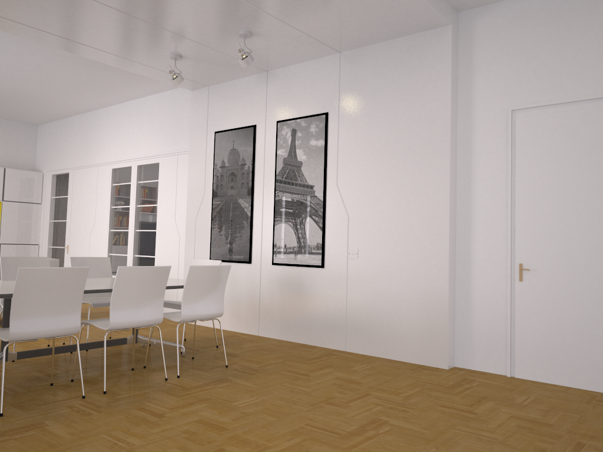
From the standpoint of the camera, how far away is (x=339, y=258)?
18.9ft

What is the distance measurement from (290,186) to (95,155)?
16.0 ft

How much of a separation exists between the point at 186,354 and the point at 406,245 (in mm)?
2463

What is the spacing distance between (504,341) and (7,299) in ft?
14.0

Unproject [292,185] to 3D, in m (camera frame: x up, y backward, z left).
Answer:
(0.35, -6.22, 0.10)

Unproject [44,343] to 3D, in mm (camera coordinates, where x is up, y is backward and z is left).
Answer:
(-1372, -5578, 2746)

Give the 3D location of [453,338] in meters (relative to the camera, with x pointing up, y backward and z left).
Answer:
(-1.19, -5.02, -1.46)

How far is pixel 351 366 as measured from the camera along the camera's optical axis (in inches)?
193

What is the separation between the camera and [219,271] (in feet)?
15.1

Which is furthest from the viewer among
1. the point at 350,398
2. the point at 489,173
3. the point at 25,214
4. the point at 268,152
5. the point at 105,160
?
the point at 25,214

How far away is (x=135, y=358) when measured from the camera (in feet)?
16.4

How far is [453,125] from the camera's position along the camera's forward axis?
5.10 meters

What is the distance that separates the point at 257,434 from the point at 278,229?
3429mm

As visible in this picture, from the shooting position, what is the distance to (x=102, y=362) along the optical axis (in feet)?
15.6

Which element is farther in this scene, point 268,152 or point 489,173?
point 268,152

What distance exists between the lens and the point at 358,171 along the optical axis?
567cm

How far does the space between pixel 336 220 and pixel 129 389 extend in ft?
9.24

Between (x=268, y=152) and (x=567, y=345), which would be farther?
(x=268, y=152)

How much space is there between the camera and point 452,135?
5.07 m

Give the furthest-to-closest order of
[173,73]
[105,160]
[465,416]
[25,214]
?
[25,214] > [105,160] > [173,73] > [465,416]

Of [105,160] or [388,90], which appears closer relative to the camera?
[388,90]

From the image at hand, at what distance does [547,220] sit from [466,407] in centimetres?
185

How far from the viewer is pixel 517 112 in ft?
15.8
